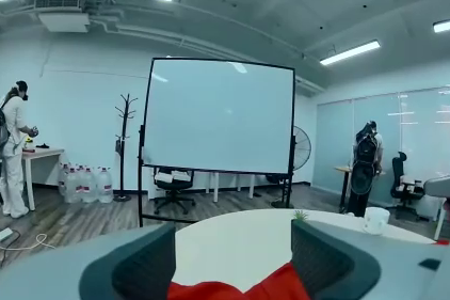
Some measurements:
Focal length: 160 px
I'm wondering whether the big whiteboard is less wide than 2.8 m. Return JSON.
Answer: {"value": true}
